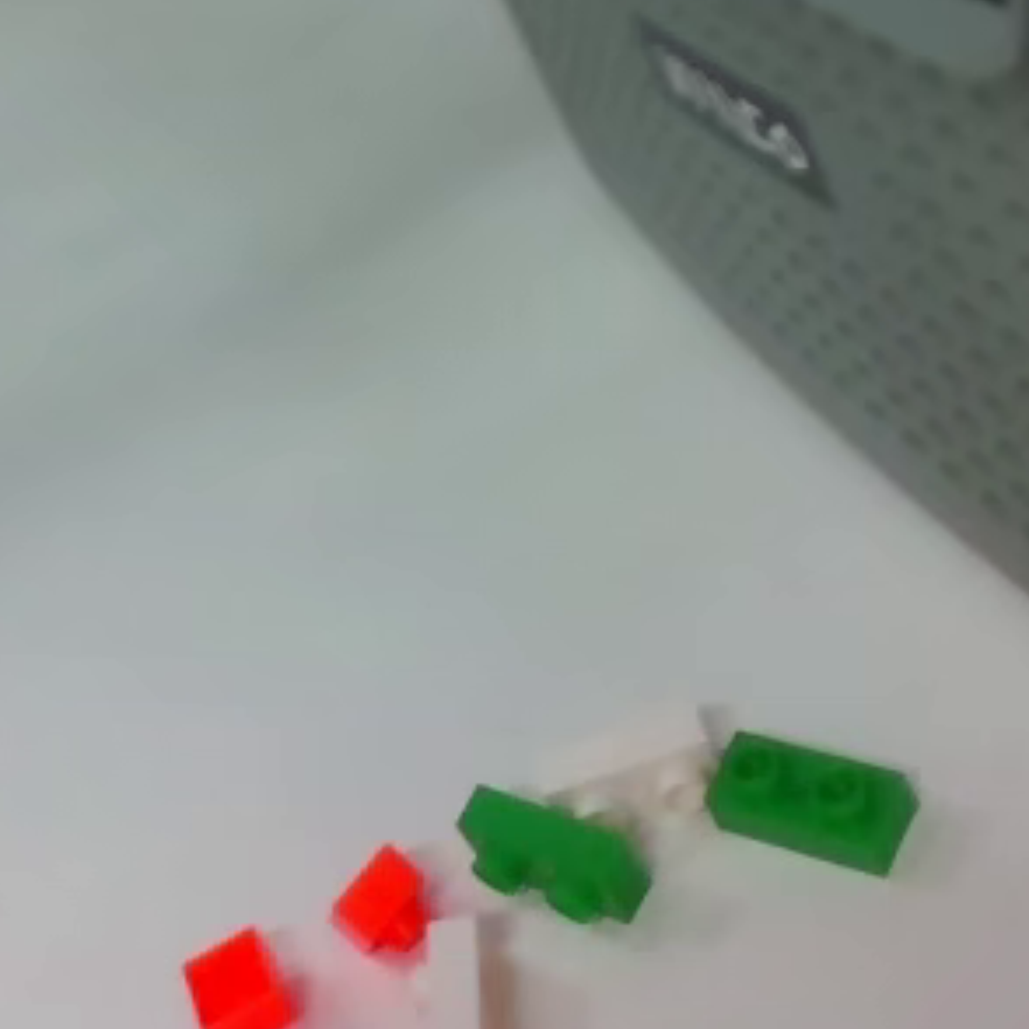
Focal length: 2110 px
To get the red block located at (383, 915) over to the green block located at (817, 803), would it have to go right or left in the image?
right

Can you tell me if the red block located at (383, 915) is too wide for a gripper that opens to 3.5 centimetres? (yes/no)
no

